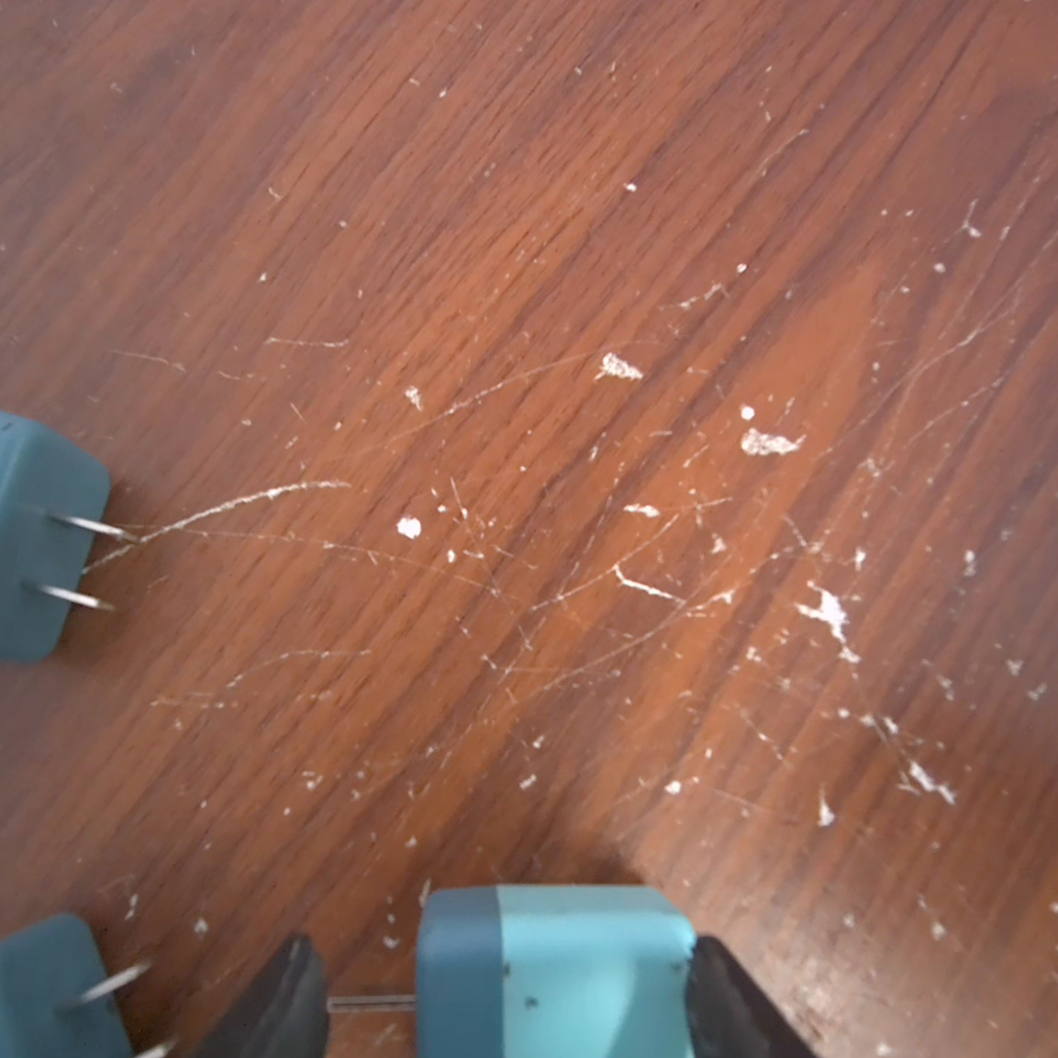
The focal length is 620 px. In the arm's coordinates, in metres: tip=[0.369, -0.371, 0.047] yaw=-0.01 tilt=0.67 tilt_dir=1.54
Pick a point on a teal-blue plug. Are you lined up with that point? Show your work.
Teal-blue plug: at (553, 993)
Where the gripper would land, going straight down: (493, 949)
Error right in the picture ≈ 0.008 m
Error up in the picture ≈ -0.005 m
Picture right, in the arm's axes = (cos(yaw), sin(yaw)) = (cos(-0.01), sin(-0.01)) = (1.000, -0.010)
Picture up, in the arm's axes = (-sin(yaw), cos(yaw)) = (0.010, 1.000)
Move = error right · picture right + error up · picture up = 0.008 · (1.000, -0.010) + (-0.005) · (0.010, 1.000) = (0.008, -0.005) m
Goal = tip + move = (0.369, -0.371) + (0.008, -0.005) = (0.377, -0.376) m
Distance to move = √(0.008² + (-0.005)²) = 0.009 m
Lined up (within 0.02 m)? 0.009 < 0.02, so yes
